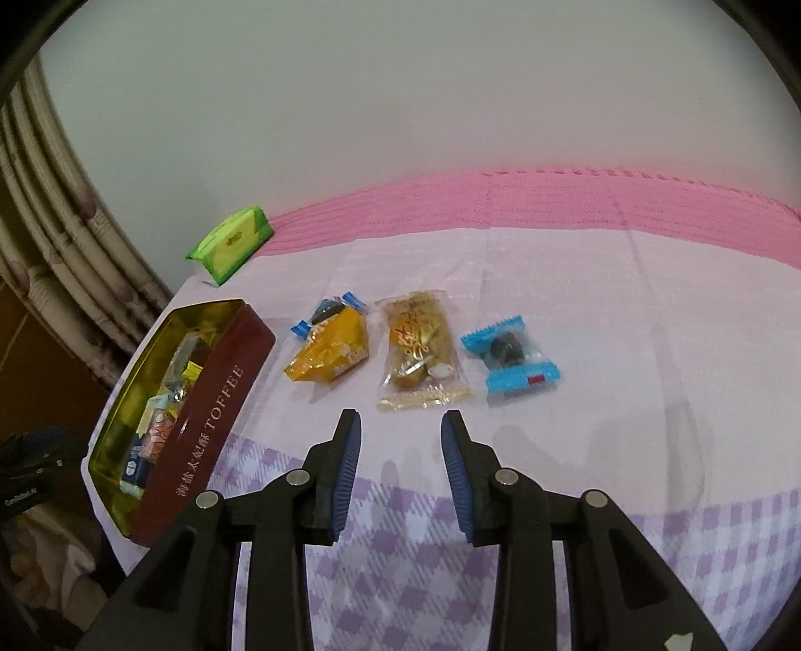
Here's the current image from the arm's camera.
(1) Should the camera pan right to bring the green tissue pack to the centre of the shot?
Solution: no
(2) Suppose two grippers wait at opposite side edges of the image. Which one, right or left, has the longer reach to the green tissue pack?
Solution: right
